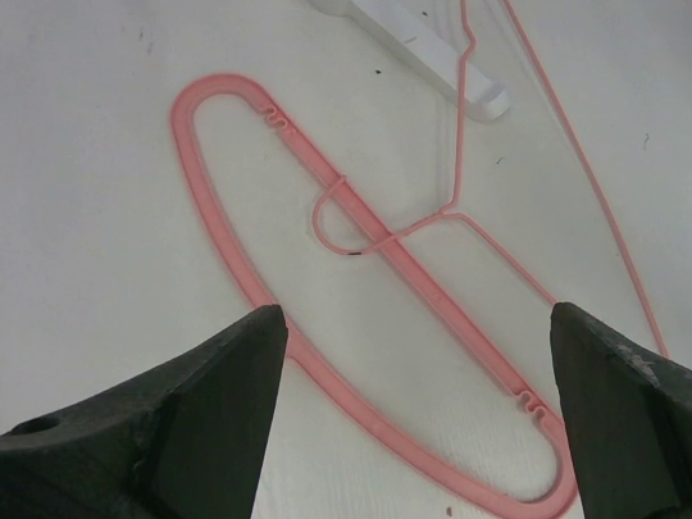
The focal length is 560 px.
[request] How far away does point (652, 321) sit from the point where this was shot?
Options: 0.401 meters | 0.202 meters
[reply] 0.401 meters
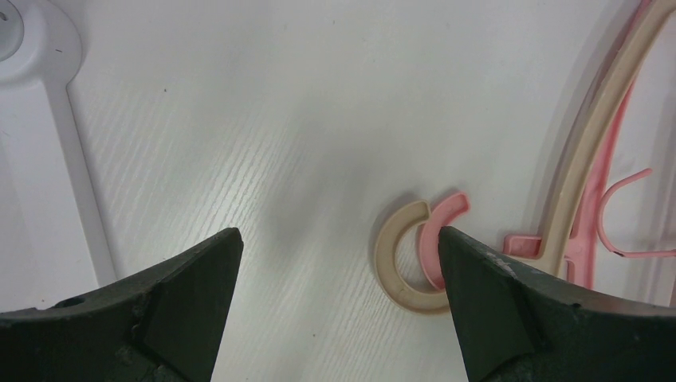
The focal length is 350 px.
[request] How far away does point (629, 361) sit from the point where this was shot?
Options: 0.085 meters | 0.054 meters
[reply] 0.054 meters
